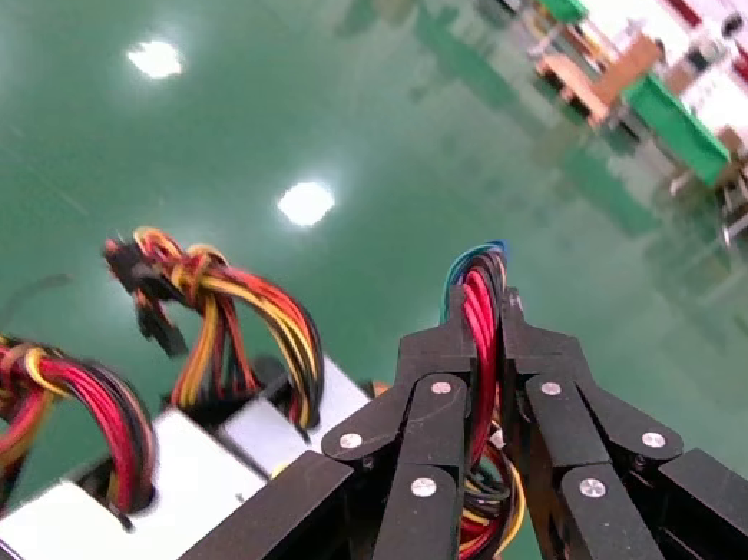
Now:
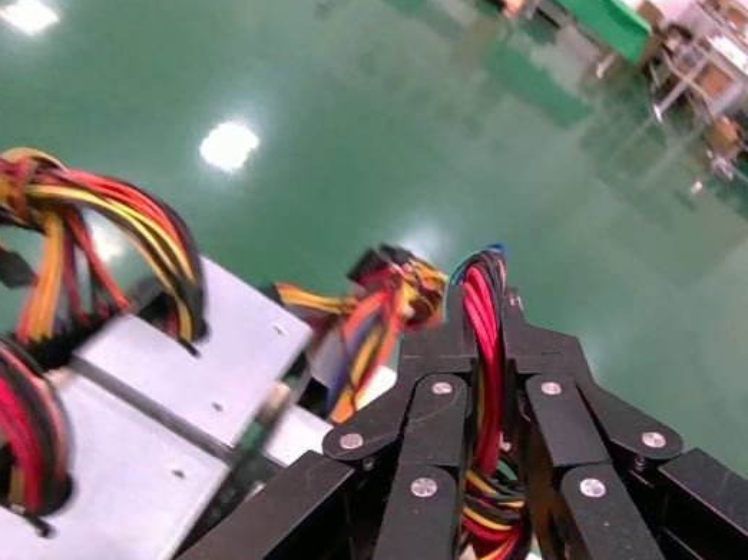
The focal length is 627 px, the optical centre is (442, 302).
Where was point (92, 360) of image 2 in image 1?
[231, 434]
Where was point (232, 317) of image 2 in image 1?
[337, 410]
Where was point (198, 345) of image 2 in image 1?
[310, 433]
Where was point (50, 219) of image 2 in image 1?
[209, 303]
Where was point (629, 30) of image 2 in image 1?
[708, 154]
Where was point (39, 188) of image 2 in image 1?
[210, 280]
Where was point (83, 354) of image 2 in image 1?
[226, 429]
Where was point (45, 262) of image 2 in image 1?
[200, 340]
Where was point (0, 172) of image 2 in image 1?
[183, 263]
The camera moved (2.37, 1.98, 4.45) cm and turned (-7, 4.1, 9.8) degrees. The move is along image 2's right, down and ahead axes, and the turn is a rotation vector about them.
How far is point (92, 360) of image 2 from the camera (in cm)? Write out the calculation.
Same point in image 1: (231, 434)
Lens distortion: small
With the camera's turn undone = (231, 434) rotated by (7, -4.1, -9.8) degrees = (205, 396)
Shift in x = 205 - 92 = 113 px
Pixels from centre = 205 - 442 = -237 px
Depth = (focal length * move right - pixels from centre * move ahead) / shift = (627 * 2.37 - (-237) * 4.45) / 113 = (1485.99 - (-1054.65)) / 113 = 2540.64 / 113 = 22.5 cm
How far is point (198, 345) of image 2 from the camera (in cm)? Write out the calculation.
Same point in image 1: (310, 433)
Lens distortion: small
With the camera's turn undone = (310, 433) rotated by (7, -4.1, -9.8) degrees = (283, 381)
Shift in x = 283 - 198 = 85 px
Pixels from centre = 283 - 442 = -159 px
Depth = (focal length * move right - pixels from centre * move ahead) / shift = (627 * 2.37 - (-159) * 4.45) / 85 = (1485.99 - (-707.55)) / 85 = 2193.54 / 85 = 25.8 cm
